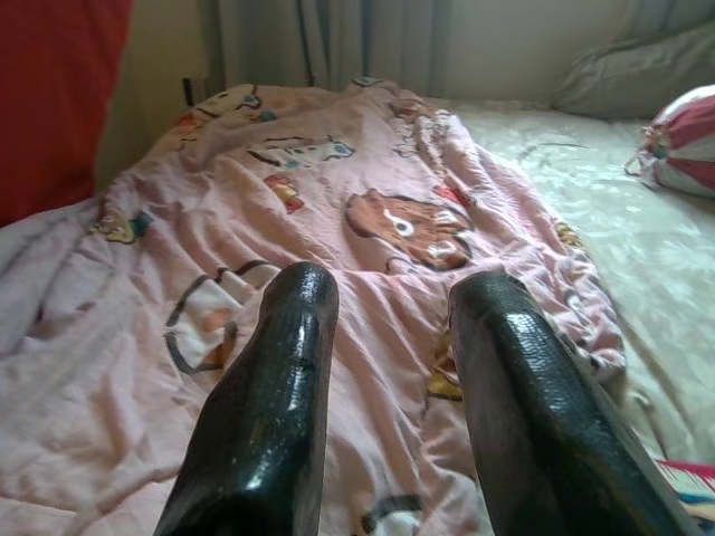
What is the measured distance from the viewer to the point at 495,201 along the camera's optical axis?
0.70 m

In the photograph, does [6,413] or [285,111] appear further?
[285,111]

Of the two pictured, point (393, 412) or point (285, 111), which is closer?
point (393, 412)

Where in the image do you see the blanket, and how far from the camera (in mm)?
(334, 189), 723 mm

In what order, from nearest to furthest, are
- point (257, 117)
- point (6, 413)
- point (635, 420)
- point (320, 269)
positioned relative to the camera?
point (320, 269), point (6, 413), point (635, 420), point (257, 117)

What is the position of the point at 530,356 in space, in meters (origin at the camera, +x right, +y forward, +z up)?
(0.025, 0.065, -0.013)

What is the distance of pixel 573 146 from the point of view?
3.401ft

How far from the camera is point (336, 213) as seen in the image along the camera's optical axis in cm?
65.3

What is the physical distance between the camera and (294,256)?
0.54 metres

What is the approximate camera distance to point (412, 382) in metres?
0.35

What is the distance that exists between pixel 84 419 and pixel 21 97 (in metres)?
0.34

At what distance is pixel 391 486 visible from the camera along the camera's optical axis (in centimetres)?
29.0

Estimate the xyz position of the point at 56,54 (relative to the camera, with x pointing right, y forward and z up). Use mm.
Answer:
(-322, 477, 229)

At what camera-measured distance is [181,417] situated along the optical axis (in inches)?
12.23

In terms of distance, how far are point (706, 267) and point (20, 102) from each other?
86.6 cm

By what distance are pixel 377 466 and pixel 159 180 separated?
1.856 ft

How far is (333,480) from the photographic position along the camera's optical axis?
0.868 feet

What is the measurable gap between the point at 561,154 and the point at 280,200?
66.4cm
